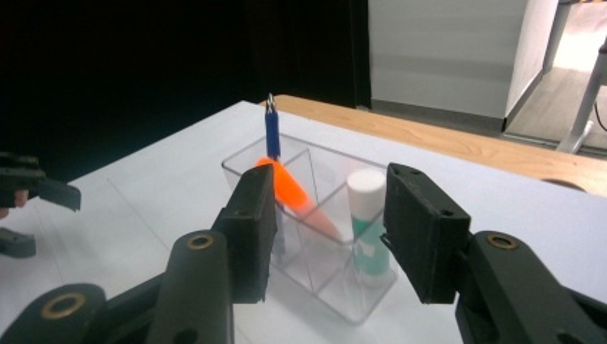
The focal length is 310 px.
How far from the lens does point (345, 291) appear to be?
20.6 cm

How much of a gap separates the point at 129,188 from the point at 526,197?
19.06 inches

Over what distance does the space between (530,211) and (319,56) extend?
1245 mm

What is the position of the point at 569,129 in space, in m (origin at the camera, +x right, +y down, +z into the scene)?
(1.249, -0.196, 1.449)

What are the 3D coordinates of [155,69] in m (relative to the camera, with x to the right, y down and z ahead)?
(-0.519, -0.359, 1.089)

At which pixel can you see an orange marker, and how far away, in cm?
[289, 188], 20.8 cm

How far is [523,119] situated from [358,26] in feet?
3.220

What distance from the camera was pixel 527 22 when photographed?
4.298 ft

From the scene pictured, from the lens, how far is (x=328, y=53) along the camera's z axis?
135.2 cm

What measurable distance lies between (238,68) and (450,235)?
1.383 meters

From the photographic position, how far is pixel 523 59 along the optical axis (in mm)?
1450

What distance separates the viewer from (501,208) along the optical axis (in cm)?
29.0

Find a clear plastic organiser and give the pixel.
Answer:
(244, 158)

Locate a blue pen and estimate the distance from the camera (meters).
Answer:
(272, 129), 0.264 meters

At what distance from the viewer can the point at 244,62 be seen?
1.349m

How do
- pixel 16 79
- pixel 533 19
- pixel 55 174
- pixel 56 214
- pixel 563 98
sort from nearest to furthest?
1. pixel 56 214
2. pixel 16 79
3. pixel 55 174
4. pixel 533 19
5. pixel 563 98

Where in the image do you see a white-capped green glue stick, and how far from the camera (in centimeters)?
(370, 230), 18.5 centimeters

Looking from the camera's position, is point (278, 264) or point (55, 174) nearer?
point (278, 264)

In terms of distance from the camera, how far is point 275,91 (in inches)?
60.08

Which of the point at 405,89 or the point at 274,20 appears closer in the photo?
the point at 274,20

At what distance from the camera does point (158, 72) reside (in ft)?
3.609
